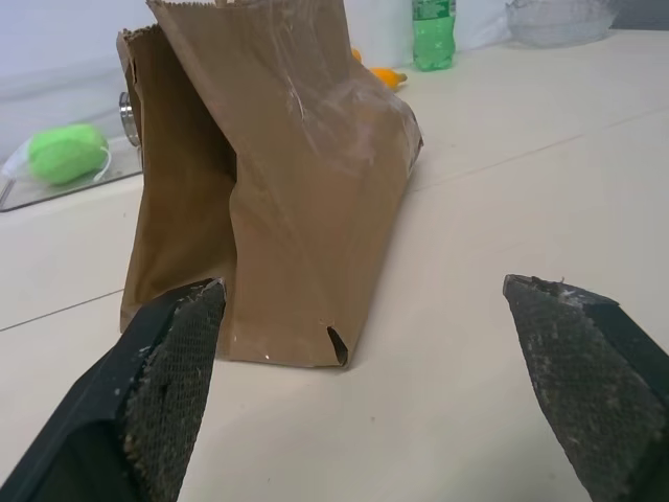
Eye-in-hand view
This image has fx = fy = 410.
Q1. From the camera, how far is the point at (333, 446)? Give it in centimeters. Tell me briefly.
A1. The distance from the camera to the point at (333, 446) is 14 centimeters.

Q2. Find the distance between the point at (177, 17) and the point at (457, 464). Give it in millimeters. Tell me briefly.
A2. The Euclidean distance from the point at (177, 17) to the point at (457, 464) measures 168 millimeters.

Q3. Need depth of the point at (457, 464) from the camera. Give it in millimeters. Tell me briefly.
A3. The z-distance from the camera to the point at (457, 464) is 125 millimeters.

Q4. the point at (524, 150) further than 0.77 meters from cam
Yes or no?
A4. No.

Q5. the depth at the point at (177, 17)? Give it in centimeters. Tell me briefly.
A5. Seen from the camera, the point at (177, 17) lies at a depth of 13 centimeters.

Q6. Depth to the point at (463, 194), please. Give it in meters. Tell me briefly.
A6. The distance from the camera to the point at (463, 194) is 0.28 meters.

